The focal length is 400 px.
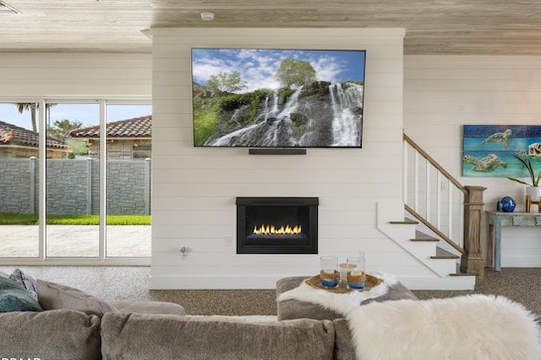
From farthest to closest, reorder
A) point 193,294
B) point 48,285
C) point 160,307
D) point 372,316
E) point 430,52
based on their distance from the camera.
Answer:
point 430,52, point 193,294, point 160,307, point 48,285, point 372,316

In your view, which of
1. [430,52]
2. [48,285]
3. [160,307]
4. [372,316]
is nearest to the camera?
[372,316]

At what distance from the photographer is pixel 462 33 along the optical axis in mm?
4351

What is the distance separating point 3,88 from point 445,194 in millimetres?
5976

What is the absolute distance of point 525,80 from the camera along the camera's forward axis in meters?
5.18

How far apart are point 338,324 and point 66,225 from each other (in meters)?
5.09

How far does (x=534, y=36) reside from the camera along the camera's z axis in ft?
14.4

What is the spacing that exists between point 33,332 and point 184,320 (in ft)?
1.55

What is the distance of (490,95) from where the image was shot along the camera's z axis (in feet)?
17.1

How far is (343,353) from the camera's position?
51.4 inches

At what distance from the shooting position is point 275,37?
4.32 m

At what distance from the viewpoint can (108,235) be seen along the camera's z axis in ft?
18.0

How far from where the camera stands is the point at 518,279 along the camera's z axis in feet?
15.4

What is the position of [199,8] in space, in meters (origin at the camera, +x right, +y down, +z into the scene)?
(-0.67, -1.62, 3.81)

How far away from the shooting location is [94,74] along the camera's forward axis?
533 centimetres

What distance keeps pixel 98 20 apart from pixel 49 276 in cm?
302

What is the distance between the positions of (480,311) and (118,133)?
5126 millimetres

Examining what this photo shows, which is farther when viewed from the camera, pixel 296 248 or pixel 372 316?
pixel 296 248

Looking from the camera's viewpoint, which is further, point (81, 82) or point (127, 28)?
point (81, 82)

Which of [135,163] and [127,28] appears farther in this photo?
[135,163]

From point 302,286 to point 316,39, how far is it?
2755 millimetres

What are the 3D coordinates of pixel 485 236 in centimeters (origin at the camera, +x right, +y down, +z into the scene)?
(283, 74, 530)

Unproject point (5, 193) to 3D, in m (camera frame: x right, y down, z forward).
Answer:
(-3.53, 0.18, 5.48)
